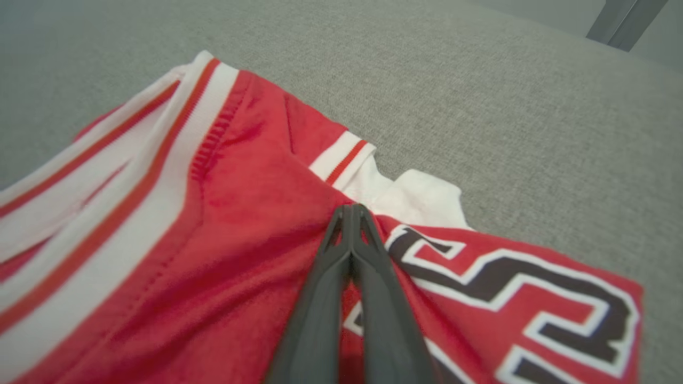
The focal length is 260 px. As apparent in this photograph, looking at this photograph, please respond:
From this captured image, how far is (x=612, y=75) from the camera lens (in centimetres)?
12.2

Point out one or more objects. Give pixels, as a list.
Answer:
- red fabric [213,223]

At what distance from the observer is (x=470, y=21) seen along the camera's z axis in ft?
0.524

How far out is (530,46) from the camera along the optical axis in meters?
0.140

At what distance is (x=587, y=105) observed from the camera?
4.54 inches

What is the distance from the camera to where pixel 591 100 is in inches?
4.57
